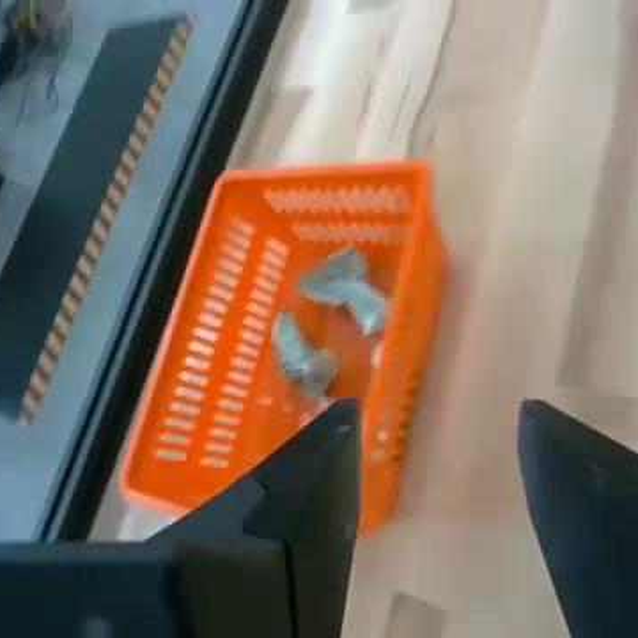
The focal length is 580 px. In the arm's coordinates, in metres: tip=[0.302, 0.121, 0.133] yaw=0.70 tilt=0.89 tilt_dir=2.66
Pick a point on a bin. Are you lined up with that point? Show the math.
Bin: at (332, 178)
Where the gripper would land if it went straight down: (563, 511)
Error right in the picture ≈ -0.067 m
Error up in the picture ≈ 0.131 m
Picture right, in the arm's axes = (cos(yaw), sin(yaw)) = (cos(0.70), sin(0.70)) = (0.765, 0.644)
Picture up, in the arm's axes = (-sin(yaw), cos(yaw)) = (-0.644, 0.765)
Move = error right × picture right + error up × picture up = -0.067 × (0.765, 0.644) + 0.131 × (-0.644, 0.765) = (-0.136, 0.057) m
New position = tip + move = (0.302, 0.121) + (-0.136, 0.057) = (0.166, 0.178) m
Length of the move = √((-0.136)² + 0.057²) = 0.147 m
Lined up (within 0.02 m)? 0.147 ≥ 0.02, so no
